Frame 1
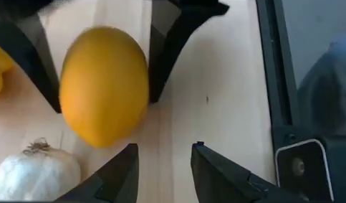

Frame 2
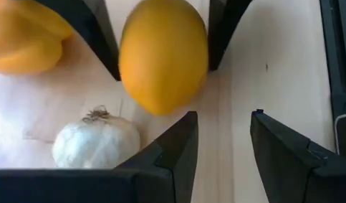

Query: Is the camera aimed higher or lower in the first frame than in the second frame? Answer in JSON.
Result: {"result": "higher"}
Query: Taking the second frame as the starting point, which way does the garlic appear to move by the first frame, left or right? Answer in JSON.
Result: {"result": "left"}
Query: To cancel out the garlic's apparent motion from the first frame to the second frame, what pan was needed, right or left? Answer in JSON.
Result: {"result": "right"}
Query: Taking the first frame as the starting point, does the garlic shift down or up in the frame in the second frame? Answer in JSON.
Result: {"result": "up"}
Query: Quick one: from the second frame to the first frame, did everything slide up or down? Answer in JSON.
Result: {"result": "down"}
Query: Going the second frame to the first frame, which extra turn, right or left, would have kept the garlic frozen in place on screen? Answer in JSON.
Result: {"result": "left"}
